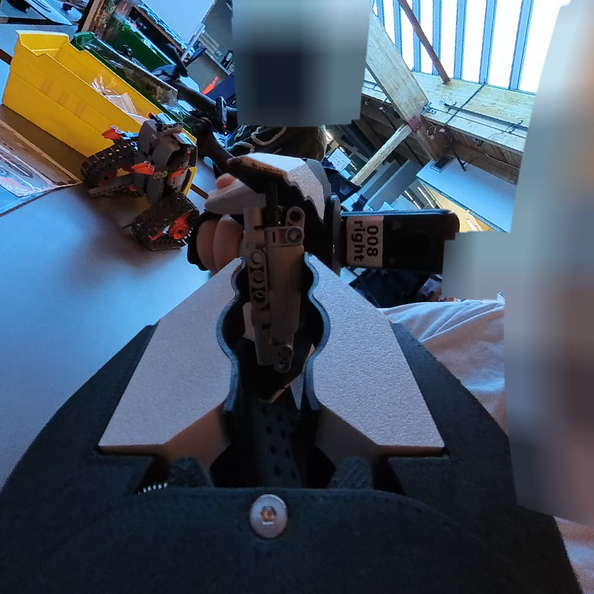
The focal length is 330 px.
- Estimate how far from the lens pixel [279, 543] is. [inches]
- Its depth is about 1.9 in.
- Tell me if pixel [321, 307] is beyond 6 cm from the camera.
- yep
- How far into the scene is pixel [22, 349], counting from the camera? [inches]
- Roughly 9.5 in.
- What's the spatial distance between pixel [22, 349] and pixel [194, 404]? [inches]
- Roughly 10.0 in in a straight line.
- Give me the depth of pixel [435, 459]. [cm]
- 6.4 cm, roughly.
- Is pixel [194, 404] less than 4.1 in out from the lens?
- yep
